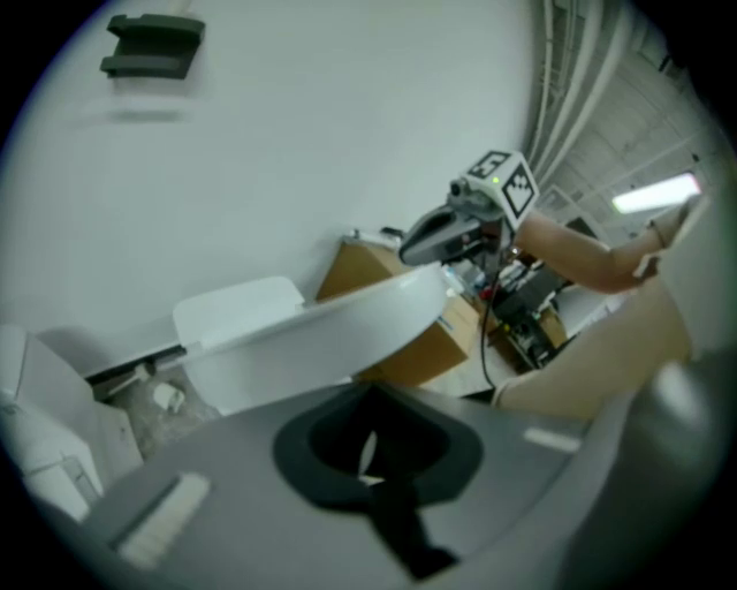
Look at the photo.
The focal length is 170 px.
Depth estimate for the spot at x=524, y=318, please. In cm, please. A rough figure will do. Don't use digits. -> two hundred forty-eight centimetres
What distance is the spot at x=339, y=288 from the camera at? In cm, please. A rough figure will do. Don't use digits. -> ninety-seven centimetres
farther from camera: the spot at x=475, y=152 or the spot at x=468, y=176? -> the spot at x=475, y=152
